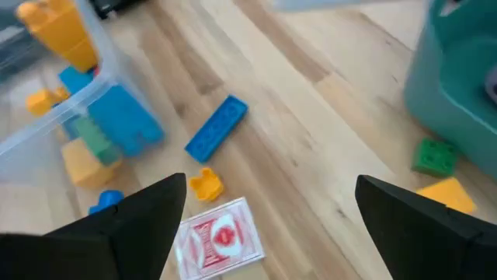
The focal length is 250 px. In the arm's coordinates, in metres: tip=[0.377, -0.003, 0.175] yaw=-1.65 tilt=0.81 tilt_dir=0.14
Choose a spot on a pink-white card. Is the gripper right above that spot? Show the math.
Pink-white card: at (218, 245)
Spot straight below the gripper: (296, 227)
Gap right in the picture ≈ -0.081 m
Gap up in the picture ≈ -0.018 m
Picture right, in the arm's axes = (cos(yaw), sin(yaw)) = (cos(-1.65), sin(-1.65)) = (-0.079, -0.997)
Picture up, in the arm's axes = (-sin(yaw), cos(yaw)) = (0.997, -0.079)
Move = gap right × picture right + gap up × picture up = -0.081 × (-0.079, -0.997) + (-0.018) × (0.997, -0.079) = (-0.012, 0.082) m
New position = tip + move = (0.377, -0.003) + (-0.012, 0.082) = (0.365, 0.079) m
Length of the move = √((-0.012)² + 0.082²) = 0.083 m
Lined up (within 0.02 m)? 0.083 ≥ 0.02, so no
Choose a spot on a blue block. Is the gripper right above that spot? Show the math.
Blue block: at (227, 117)
Spot straight below the gripper: (296, 227)
Gap right in the picture ≈ -0.079 m
Gap up in the picture ≈ 0.139 m
Picture right, in the arm's axes = (cos(yaw), sin(yaw)) = (cos(-1.65), sin(-1.65)) = (-0.079, -0.997)
Picture up, in the arm's axes = (-sin(yaw), cos(yaw)) = (0.997, -0.079)
Move = gap right × picture right + gap up × picture up = -0.079 × (-0.079, -0.997) + 0.139 × (0.997, -0.079) = (0.145, 0.068) m
New position = tip + move = (0.377, -0.003) + (0.145, 0.068) = (0.522, 0.065) m
Length of the move = √(0.145² + 0.068²) = 0.160 m
Lined up (within 0.02 m)? 0.160 ≥ 0.02, so no
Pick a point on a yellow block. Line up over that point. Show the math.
Yellow block: at (90, 175)
Spot straight below the gripper: (296, 227)
Gap right in the picture ≈ -0.250 m
Gap up in the picture ≈ 0.061 m
Picture right, in the arm's axes = (cos(yaw), sin(yaw)) = (cos(-1.65), sin(-1.65)) = (-0.079, -0.997)
Picture up, in the arm's axes = (-sin(yaw), cos(yaw)) = (0.997, -0.079)
Move = gap right × picture right + gap up × picture up = -0.250 × (-0.079, -0.997) + 0.061 × (0.997, -0.079) = (0.081, 0.244) m
New position = tip + move = (0.377, -0.003) + (0.081, 0.244) = (0.458, 0.241) m
Length of the move = √(0.081² + 0.244²) = 0.257 m
Already lined up (within 0.02 m)? 0.257 ≥ 0.02, so no
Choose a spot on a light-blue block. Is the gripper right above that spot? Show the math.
Light-blue block: at (130, 127)
Spot straight below the gripper: (296, 227)
Gap right in the picture ≈ -0.198 m
Gap up in the picture ≈ 0.120 m
Picture right, in the arm's axes = (cos(yaw), sin(yaw)) = (cos(-1.65), sin(-1.65)) = (-0.079, -0.997)
Picture up, in the arm's axes = (-sin(yaw), cos(yaw)) = (0.997, -0.079)
Move = gap right × picture right + gap up × picture up = -0.198 × (-0.079, -0.997) + 0.120 × (0.997, -0.079) = (0.135, 0.188) m
New position = tip + move = (0.377, -0.003) + (0.135, 0.188) = (0.512, 0.185) m
Length of the move = √(0.135² + 0.188²) = 0.231 m
Lined up (within 0.02 m)? 0.231 ≥ 0.02, so no
